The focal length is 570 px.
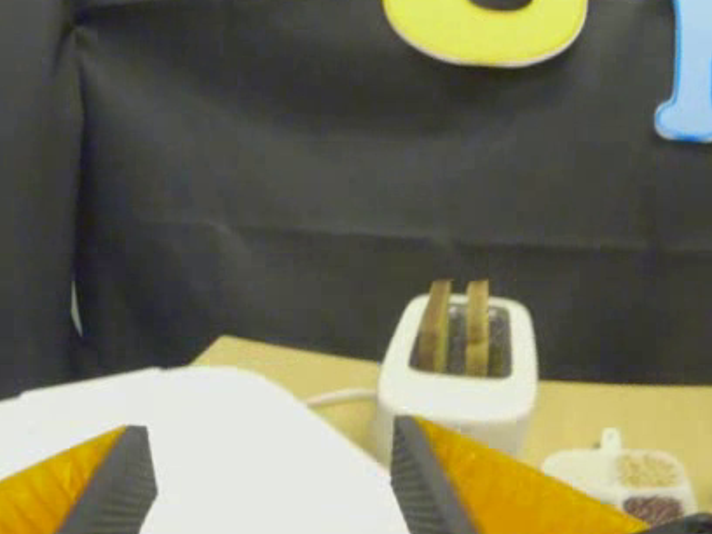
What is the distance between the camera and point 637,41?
66.1cm

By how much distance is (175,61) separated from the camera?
0.79 m

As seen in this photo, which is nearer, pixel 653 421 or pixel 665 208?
pixel 653 421

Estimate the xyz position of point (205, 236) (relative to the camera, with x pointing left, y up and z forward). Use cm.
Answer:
(24.9, 5.5, 89.3)

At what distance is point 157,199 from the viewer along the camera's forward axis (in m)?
0.88

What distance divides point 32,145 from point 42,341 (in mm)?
409

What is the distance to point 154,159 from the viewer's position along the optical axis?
0.86m

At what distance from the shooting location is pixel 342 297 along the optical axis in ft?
2.92

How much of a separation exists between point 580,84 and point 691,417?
1.753 feet

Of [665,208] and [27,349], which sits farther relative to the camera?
[27,349]

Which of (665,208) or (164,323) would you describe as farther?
(164,323)

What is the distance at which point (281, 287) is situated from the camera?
90.4cm

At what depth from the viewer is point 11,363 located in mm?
844

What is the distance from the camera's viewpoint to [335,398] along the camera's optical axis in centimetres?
71.2

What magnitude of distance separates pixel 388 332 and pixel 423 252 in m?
0.17

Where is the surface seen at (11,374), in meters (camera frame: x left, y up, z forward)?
(0.603, -0.243, 0.847)

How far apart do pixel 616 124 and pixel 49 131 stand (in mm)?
904

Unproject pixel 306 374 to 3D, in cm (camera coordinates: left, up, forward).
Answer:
(6.8, -17.7, 78.9)

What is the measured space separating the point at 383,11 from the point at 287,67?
17.2 centimetres

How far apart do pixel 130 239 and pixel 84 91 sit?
312 millimetres

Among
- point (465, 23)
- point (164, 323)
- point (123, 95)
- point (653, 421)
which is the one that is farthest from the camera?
point (164, 323)

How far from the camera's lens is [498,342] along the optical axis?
1.668 ft

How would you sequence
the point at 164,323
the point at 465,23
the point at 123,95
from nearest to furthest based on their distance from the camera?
the point at 465,23 < the point at 123,95 < the point at 164,323
